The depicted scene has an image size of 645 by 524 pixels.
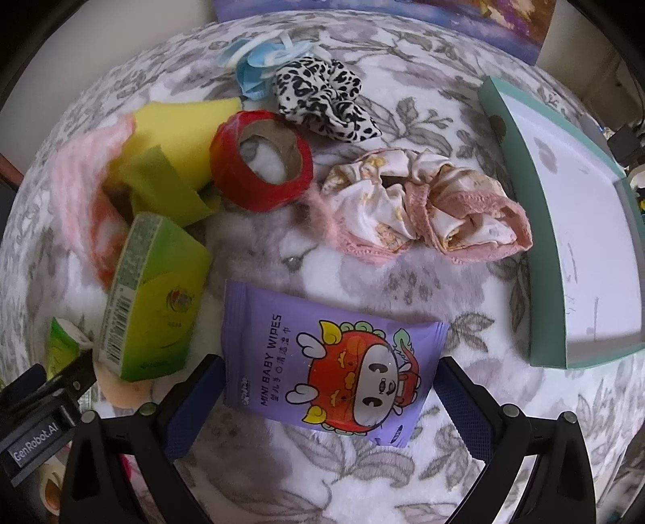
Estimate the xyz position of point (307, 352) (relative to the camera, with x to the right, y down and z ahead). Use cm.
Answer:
(-0.7, 2.5, 8.9)

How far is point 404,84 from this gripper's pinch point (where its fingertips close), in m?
0.19

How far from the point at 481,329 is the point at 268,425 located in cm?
10.2

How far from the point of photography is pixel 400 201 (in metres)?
0.09

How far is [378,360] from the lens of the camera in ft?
0.29

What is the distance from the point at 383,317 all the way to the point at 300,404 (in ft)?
0.16

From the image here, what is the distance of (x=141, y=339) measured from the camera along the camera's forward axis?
6.2 cm

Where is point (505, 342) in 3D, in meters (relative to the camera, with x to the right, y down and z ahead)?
(0.086, 0.028, 0.095)

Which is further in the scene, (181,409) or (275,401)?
(275,401)

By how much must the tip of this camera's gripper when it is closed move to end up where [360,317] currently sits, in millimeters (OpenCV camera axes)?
(11, -24, -36)

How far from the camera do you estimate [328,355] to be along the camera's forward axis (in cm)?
8.9

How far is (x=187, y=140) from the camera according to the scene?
0.261 ft

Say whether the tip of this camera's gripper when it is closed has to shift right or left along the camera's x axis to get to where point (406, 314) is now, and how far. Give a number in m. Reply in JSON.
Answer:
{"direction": "right", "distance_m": 0.032}

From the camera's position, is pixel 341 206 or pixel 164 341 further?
pixel 341 206

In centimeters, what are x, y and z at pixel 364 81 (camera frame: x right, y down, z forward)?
(2.7, -14.5, 13.2)

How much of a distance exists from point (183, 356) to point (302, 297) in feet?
0.19

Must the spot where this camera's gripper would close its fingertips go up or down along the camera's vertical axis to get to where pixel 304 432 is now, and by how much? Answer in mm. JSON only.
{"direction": "down", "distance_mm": 24}

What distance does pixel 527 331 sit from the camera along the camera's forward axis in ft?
0.31

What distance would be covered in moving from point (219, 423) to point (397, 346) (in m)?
0.08

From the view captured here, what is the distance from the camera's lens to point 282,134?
11.1 cm

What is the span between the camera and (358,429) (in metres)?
0.09

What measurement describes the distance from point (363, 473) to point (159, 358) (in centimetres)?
9.5

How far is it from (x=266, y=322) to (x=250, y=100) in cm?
14.8

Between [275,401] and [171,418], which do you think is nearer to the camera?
[171,418]

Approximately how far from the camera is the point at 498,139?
0.12 m
